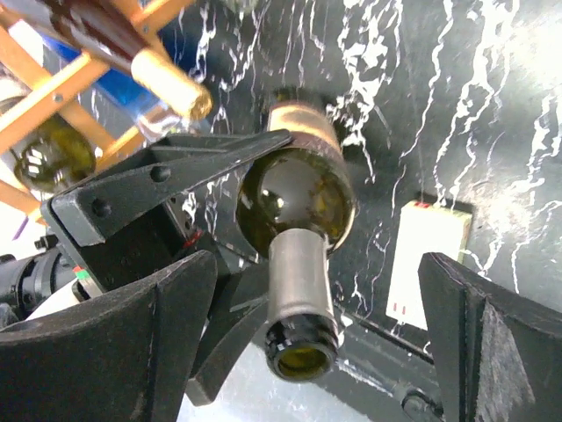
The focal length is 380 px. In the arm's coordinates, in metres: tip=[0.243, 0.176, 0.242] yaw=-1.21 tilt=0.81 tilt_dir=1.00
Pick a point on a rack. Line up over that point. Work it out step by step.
Rack: pixel (56, 88)
Going straight down, the gripper lands at: (460, 179)
Error right in the picture ≈ -0.326 m
Error up in the picture ≈ 0.080 m
Picture right, in the arm's axes = (cos(yaw), sin(yaw)) = (cos(-1.21), sin(-1.21)) = (0.353, -0.936)
Picture up, in the arm's axes = (-sin(yaw), cos(yaw)) = (0.936, 0.353)
Move = error right × picture right + error up × picture up = -0.326 × (0.353, -0.936) + 0.080 × (0.936, 0.353) = (-0.040, 0.333) m
New position = tip + move = (0.243, 0.176) + (-0.040, 0.333) = (0.203, 0.509) m
Length of the move = √((-0.040)² + 0.333²) = 0.335 m
Lined up before moving (within 0.02 m)? 0.335 ≥ 0.02, so no
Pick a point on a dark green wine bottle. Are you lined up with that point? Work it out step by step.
Dark green wine bottle: pixel (51, 160)
Going straight down, the gripper lands at: (460, 179)
Error right in the picture ≈ -0.356 m
Error up in the picture ≈ 0.014 m
Picture right, in the arm's axes = (cos(yaw), sin(yaw)) = (cos(-1.21), sin(-1.21)) = (0.353, -0.936)
Picture up, in the arm's axes = (-sin(yaw), cos(yaw)) = (0.936, 0.353)
Move = error right × picture right + error up × picture up = -0.356 × (0.353, -0.936) + 0.014 × (0.936, 0.353) = (-0.113, 0.338) m
New position = tip + move = (0.243, 0.176) + (-0.113, 0.338) = (0.130, 0.514) m
Length of the move = √((-0.113)² + 0.338²) = 0.356 m
Lined up (within 0.02 m)? 0.356 ≥ 0.02, so no
